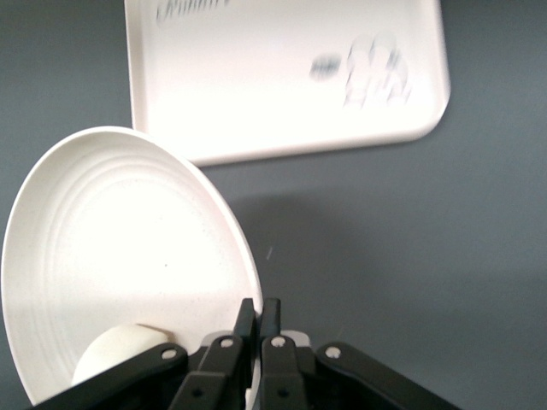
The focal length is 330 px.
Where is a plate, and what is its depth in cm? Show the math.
Pixel: (122, 237)
Edge pixels: (76, 133), (137, 323)
Apparent span = √((137 − 76)² + (323 − 133)²) = 200 px
Actual span ≈ 11.1 cm
Depth = focal length × actual span ÷ apparent span = 330 × 11.1 ÷ 200 = 18.3 cm
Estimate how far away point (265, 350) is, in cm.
11.4
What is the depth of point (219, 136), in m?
0.334
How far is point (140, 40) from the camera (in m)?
0.352
